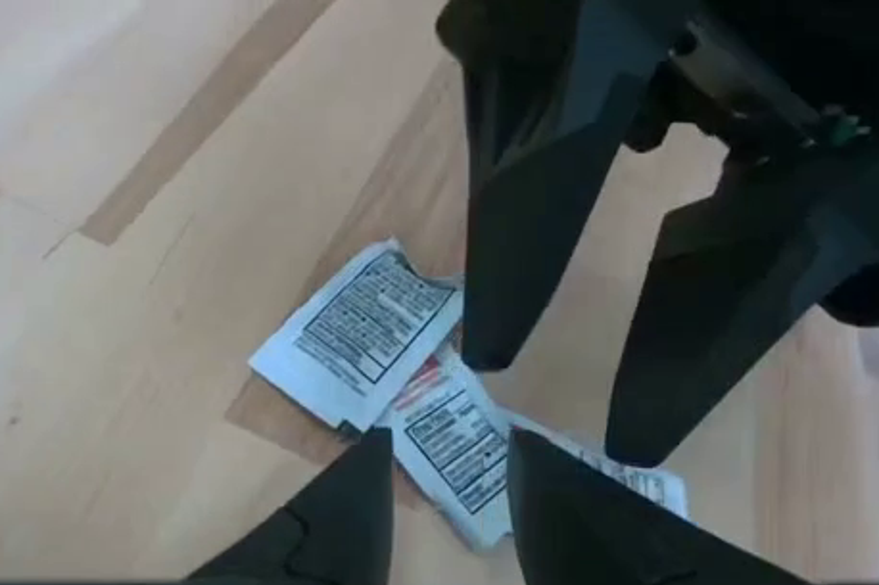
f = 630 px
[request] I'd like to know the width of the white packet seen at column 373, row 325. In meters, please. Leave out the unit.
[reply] 0.03
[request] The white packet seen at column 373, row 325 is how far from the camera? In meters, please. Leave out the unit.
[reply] 0.15
